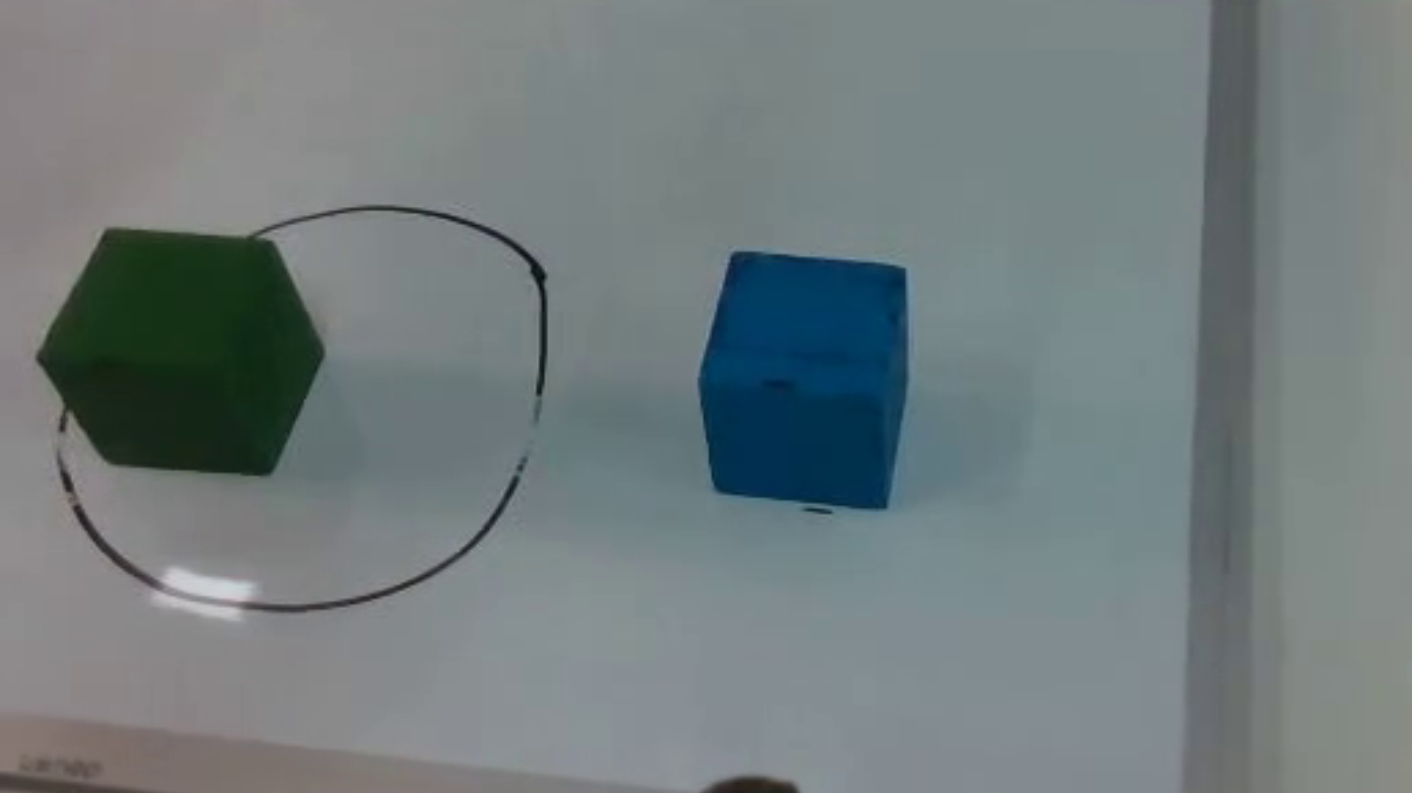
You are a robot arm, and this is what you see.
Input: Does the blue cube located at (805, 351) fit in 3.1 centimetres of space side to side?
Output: no
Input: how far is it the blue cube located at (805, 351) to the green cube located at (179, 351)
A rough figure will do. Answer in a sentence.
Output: Taking depth into account, the blue cube located at (805, 351) and the green cube located at (179, 351) are 17 centimetres apart.
